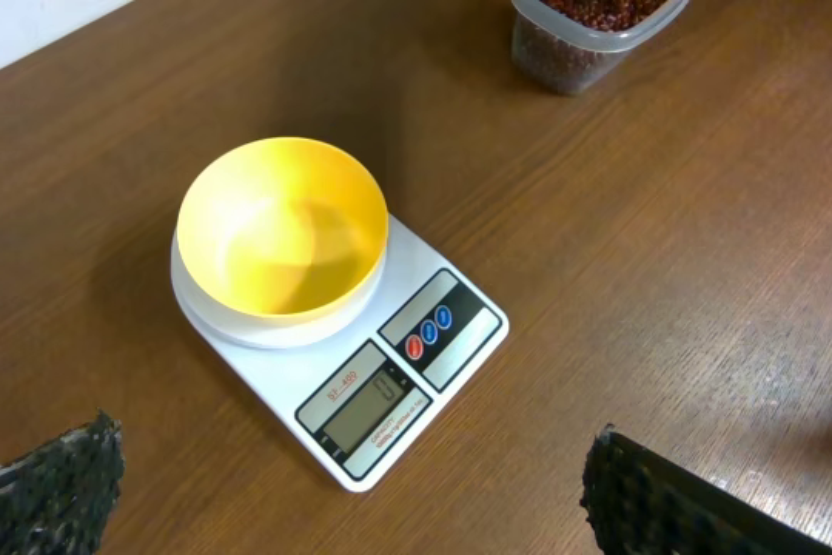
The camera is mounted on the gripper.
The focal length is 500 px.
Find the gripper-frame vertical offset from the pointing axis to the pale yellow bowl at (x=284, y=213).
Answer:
1.4 inches down.
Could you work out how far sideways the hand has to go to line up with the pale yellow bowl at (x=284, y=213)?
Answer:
2.0 inches left.
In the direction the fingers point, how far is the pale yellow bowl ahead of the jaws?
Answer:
9.8 inches.
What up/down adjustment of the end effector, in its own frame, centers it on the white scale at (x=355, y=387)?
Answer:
4.9 inches down.
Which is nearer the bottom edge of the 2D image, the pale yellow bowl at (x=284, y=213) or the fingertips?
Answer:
The fingertips.
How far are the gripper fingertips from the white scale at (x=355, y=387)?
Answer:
8.5 inches.
